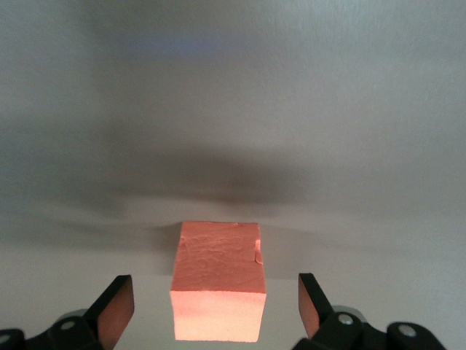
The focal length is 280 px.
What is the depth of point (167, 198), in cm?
19.5
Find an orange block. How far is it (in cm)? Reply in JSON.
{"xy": [217, 293], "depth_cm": 15.3}
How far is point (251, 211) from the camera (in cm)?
20.2
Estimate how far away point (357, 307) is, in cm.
27.0
